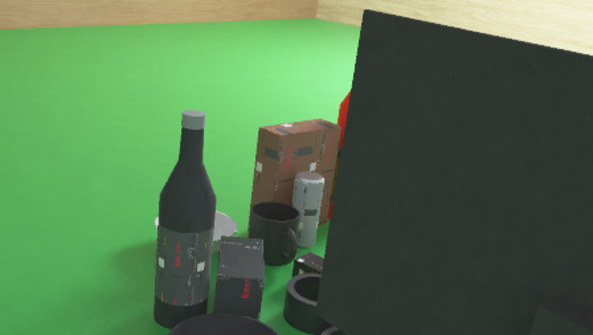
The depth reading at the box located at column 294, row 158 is 1.175 m.
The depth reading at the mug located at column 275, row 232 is 1.086 m.
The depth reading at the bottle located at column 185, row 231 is 0.841 m.
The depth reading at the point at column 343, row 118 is 1.267 m.
